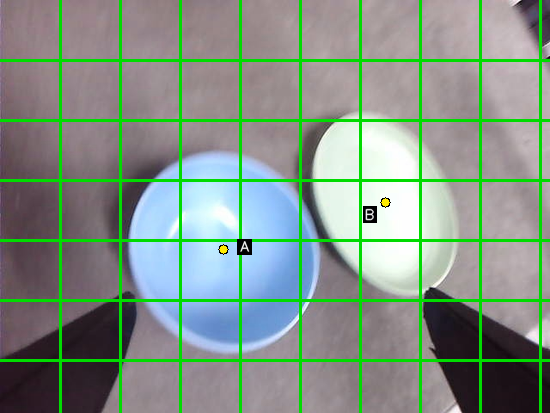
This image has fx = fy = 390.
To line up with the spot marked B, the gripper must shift right.
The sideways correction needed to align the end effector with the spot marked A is 4.8 cm left.
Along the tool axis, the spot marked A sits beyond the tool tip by 17.6 cm.
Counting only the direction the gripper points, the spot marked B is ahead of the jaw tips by 30.0 cm.
